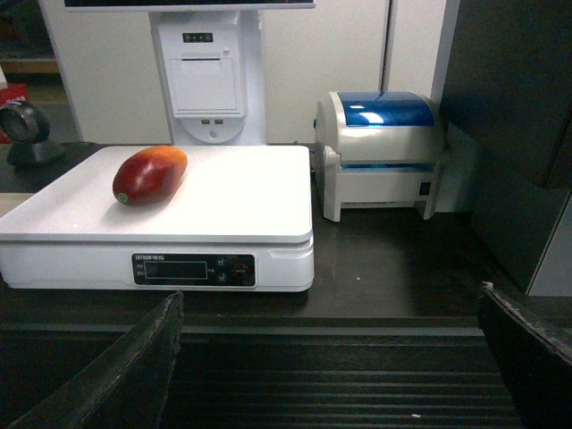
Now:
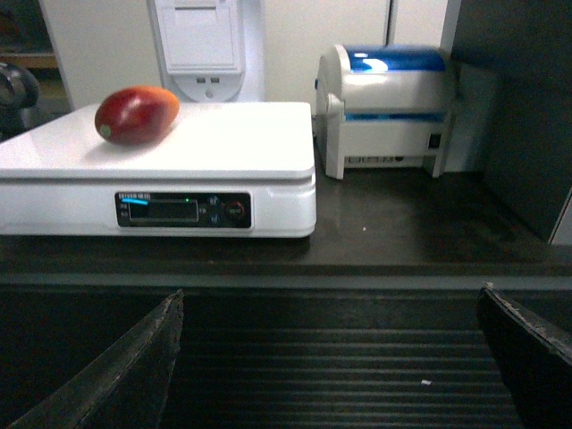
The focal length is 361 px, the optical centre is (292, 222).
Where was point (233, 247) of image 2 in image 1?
[239, 299]
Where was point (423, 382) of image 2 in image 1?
[413, 415]
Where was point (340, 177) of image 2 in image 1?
[337, 220]
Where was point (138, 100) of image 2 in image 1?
[152, 166]
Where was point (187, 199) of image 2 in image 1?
[197, 260]
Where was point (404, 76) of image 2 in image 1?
[396, 130]
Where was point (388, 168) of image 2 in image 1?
[382, 208]
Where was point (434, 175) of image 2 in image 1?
[425, 218]
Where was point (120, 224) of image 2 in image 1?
[136, 282]
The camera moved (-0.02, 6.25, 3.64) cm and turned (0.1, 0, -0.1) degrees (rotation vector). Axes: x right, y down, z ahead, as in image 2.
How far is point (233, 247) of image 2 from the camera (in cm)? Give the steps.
Same point in image 1: (239, 299)
Lens distortion: small
With the camera's turn undone = (239, 299) rotated by (-0.1, 0, 0.1) degrees = (239, 300)
Shift in y = 300 - 247 = 53 px
Pixels from centre = 300 - 222 = 78 px
Depth = (focal length · move down - pixels from centre · move ahead) / shift = (361 · 6.25 - 78 · 3.64) / 53 = (2256.25 - 283.92) / 53 = 1972.33 / 53 = 37.2 cm
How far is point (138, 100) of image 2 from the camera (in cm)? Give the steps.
Same point in image 1: (152, 166)
Lens distortion: small
With the camera's turn undone = (152, 166) rotated by (-0.1, 0, 0.1) degrees = (152, 166)
Shift in y = 166 - 100 = 66 px
Pixels from centre = 166 - 222 = -56 px
Depth = (focal length · move down - pixels from centre · move ahead) / shift = (361 · 6.25 - (-56) · 3.64) / 66 = (2256.25 - (-203.84)) / 66 = 2460.09 / 66 = 37.3 cm
